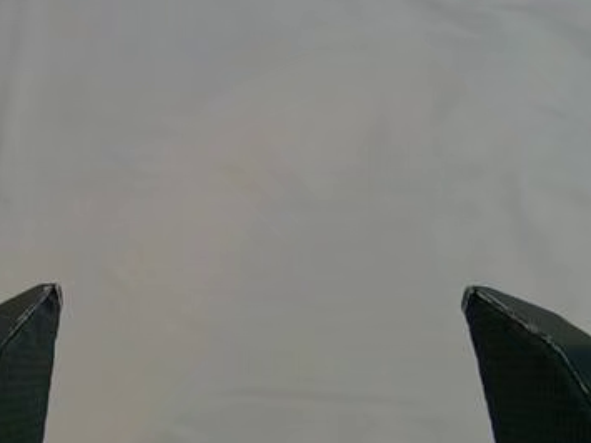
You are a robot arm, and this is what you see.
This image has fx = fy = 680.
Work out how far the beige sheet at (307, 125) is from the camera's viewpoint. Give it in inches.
Maybe 13 in.
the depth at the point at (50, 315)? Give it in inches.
The camera is 4 in from the point at (50, 315).
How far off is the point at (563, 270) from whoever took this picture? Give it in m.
Its depth is about 0.29 m.
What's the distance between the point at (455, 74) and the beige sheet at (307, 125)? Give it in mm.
Around 92 mm, point to point.
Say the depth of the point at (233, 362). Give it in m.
It's about 0.24 m away.
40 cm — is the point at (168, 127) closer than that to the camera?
Yes.
